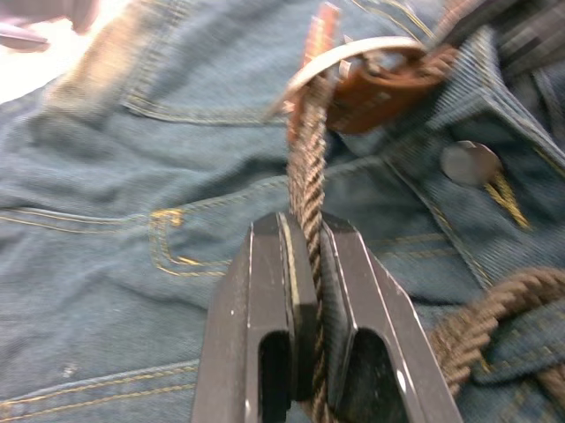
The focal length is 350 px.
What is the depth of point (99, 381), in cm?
14.6
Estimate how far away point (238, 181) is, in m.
0.18
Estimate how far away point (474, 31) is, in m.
0.10
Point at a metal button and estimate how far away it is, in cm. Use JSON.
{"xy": [468, 161], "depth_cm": 11.4}
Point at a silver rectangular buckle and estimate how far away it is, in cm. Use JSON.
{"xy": [353, 57], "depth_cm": 8.9}
